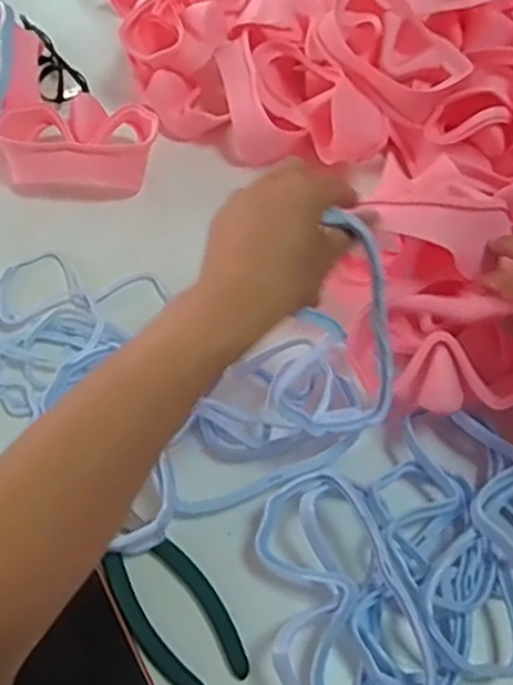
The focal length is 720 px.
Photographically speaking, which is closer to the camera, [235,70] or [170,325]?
[170,325]

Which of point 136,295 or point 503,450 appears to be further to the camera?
point 136,295

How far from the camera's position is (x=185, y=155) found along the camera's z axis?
0.706 meters

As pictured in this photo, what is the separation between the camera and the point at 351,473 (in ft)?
1.766

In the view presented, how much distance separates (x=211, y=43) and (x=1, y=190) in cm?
24.3

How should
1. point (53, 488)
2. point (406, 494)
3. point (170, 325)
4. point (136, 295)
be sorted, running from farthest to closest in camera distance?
point (136, 295) → point (406, 494) → point (170, 325) → point (53, 488)

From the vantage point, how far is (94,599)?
474mm

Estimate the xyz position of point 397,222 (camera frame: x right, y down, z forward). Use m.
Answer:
(0.100, -0.087, 0.510)

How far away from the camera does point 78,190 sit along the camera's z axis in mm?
652

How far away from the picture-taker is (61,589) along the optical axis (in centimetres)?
32.0

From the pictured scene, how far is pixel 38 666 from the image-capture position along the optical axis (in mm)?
448

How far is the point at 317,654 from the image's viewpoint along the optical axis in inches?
18.16

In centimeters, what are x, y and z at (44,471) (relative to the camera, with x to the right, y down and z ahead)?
(-9.0, 5.4, 30.9)

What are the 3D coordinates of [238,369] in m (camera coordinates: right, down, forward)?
(-0.013, 0.019, 0.538)

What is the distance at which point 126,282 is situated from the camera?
603 mm

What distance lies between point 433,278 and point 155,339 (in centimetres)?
27.4

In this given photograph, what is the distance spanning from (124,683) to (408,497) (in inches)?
9.03

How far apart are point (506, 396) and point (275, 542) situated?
19.0cm

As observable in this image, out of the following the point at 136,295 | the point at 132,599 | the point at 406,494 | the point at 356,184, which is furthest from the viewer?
the point at 356,184

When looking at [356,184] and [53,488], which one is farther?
[356,184]

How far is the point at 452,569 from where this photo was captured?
1.619ft

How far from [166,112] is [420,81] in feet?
0.796

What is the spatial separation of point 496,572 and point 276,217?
0.284 m
